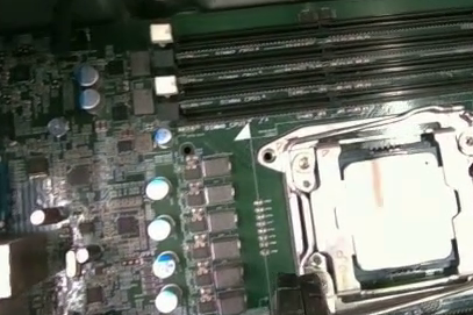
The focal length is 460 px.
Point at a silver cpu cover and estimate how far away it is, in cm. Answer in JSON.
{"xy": [392, 202], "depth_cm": 18.0}
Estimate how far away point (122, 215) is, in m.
0.179
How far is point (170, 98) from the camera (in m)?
0.174
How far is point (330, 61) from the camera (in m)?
0.194
